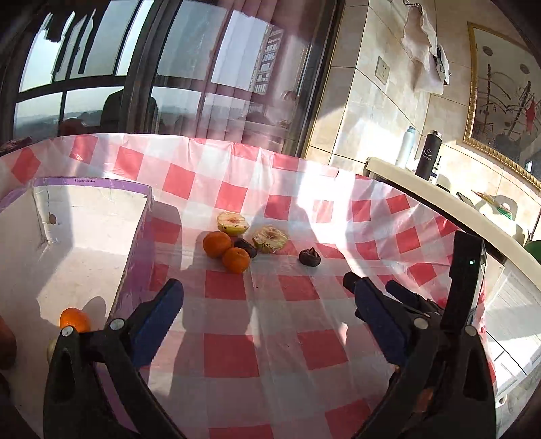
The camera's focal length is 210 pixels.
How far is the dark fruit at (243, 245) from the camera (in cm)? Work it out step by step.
Actual size ≈ 4.2 cm
Opposite edges: (235, 240), (256, 255)
Size in the image = sqrt((256 - 235)^2 + (255 - 240)^2) = 26 px
Depth = focal length * actual size / size in the image = 210 * 4.2 / 26 = 33.9 cm
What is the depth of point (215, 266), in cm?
30.9
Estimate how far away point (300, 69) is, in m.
0.553
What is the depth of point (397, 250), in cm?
43.2
